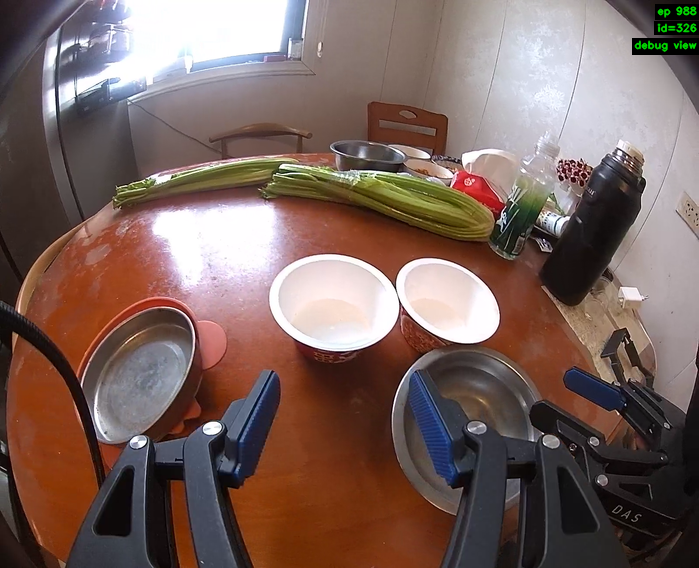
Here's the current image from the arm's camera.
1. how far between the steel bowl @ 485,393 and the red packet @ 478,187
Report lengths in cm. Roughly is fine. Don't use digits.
thirty-eight centimetres
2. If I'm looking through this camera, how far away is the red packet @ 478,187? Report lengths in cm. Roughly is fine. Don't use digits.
forty-two centimetres
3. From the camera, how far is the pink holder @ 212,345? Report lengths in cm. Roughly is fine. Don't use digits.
twenty centimetres
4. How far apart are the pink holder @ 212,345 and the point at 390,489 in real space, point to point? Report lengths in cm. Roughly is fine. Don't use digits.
eighteen centimetres
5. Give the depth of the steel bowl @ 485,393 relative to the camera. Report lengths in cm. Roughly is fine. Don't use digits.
twenty-two centimetres
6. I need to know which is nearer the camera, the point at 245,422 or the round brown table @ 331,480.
the point at 245,422
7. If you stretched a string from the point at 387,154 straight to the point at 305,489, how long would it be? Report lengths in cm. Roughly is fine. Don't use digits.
sixty-two centimetres
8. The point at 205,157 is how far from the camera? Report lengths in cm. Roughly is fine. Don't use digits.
one hundred four centimetres
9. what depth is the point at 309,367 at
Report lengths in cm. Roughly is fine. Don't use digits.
twenty-four centimetres
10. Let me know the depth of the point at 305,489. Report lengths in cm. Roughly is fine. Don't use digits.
sixteen centimetres
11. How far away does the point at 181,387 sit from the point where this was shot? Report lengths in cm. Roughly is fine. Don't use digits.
fifteen centimetres
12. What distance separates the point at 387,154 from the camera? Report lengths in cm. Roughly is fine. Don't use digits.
fifty-four centimetres
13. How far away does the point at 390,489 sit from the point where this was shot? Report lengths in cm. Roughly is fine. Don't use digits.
seventeen centimetres
